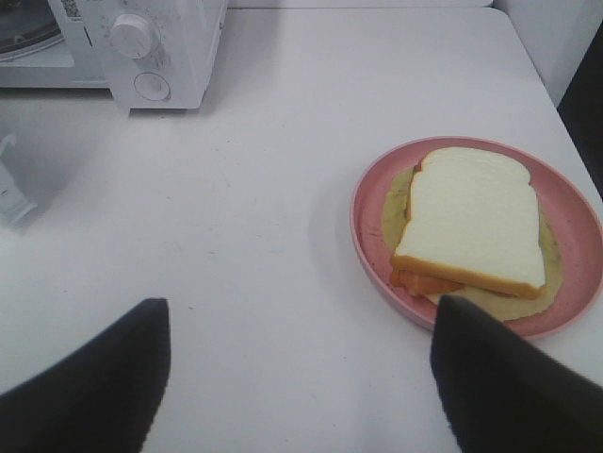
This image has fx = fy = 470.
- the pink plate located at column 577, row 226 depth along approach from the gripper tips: 10.8 inches.
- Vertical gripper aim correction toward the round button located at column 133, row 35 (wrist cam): Up.
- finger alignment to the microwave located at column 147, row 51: 5.4 inches to the left / 2.0 inches up.
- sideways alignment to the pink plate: 9.6 inches to the right.
